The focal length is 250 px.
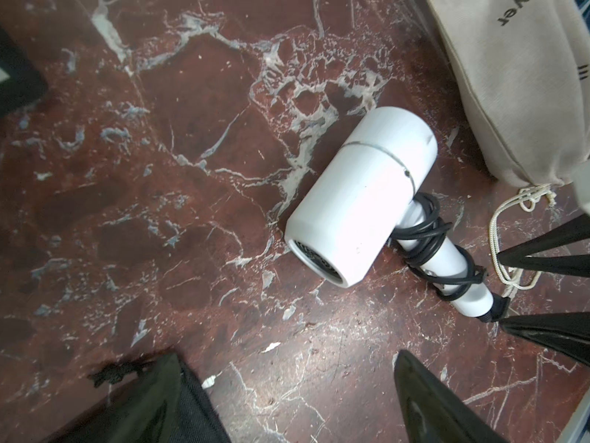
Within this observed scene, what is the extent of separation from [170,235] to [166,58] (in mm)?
126

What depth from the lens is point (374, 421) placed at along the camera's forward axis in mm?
222

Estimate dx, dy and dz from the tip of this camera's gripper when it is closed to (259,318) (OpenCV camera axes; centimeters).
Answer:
(-2.4, 2.1, 9.7)

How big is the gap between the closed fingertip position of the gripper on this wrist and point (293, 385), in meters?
0.126

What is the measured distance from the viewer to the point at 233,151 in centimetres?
19.6

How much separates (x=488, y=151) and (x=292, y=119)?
0.214 meters

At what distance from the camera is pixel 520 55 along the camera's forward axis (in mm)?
243

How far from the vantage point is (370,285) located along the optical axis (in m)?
0.233

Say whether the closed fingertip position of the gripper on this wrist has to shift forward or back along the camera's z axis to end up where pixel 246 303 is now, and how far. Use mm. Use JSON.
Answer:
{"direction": "forward", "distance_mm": 95}

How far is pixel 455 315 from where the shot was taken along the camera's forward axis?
0.880 feet

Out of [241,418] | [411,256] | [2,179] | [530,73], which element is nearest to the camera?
[2,179]

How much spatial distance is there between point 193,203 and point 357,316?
0.166 m

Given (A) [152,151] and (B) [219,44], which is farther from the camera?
(B) [219,44]

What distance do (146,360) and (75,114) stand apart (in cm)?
16.1

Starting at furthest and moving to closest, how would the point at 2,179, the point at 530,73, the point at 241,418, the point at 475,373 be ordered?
the point at 475,373 > the point at 530,73 > the point at 241,418 > the point at 2,179

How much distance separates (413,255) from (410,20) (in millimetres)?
249

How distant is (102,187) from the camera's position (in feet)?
0.531

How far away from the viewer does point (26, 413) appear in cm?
13.9

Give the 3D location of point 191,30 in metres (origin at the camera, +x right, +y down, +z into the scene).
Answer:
(-0.082, -0.141, 0.192)

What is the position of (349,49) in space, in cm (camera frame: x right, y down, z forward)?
(5.3, -15.9, 24.7)

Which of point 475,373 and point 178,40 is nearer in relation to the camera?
point 178,40

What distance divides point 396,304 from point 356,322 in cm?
4.7

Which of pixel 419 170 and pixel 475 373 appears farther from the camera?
pixel 475 373

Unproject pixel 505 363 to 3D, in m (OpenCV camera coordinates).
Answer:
(0.238, 0.150, 0.290)

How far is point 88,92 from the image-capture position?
0.163 metres

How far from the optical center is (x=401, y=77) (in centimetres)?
26.9

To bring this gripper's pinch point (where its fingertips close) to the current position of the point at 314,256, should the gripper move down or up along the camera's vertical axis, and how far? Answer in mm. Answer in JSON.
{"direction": "up", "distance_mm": 27}
